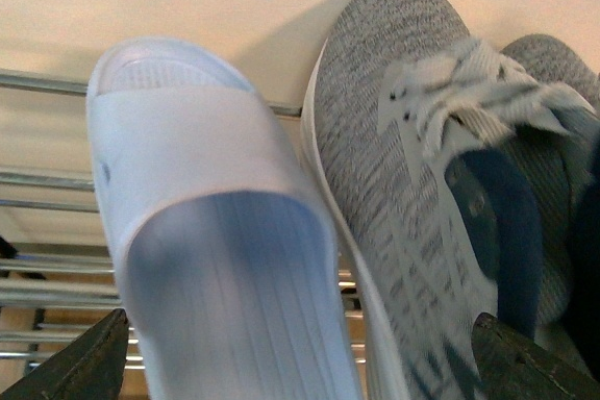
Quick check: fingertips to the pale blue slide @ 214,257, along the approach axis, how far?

Still 7.0 cm.

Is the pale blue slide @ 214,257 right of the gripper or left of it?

My answer: left.

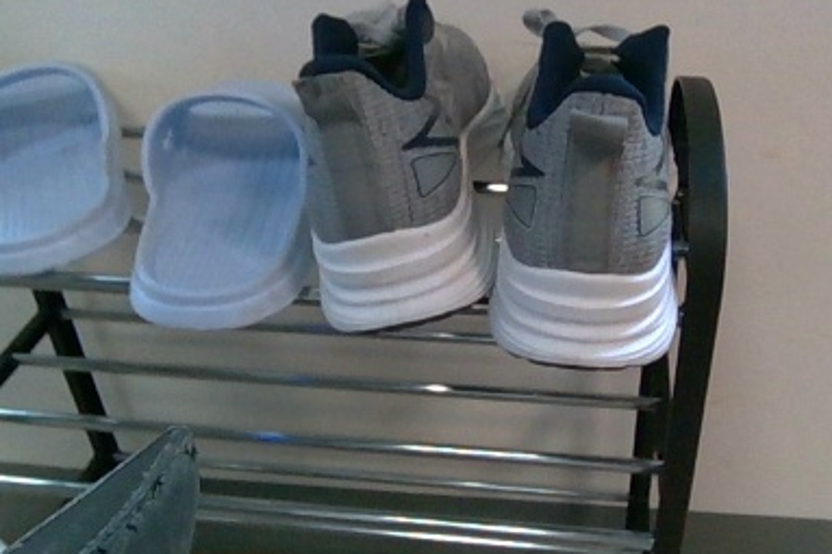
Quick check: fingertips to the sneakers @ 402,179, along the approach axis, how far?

Still 27.7 cm.

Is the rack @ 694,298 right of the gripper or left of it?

My answer: right.

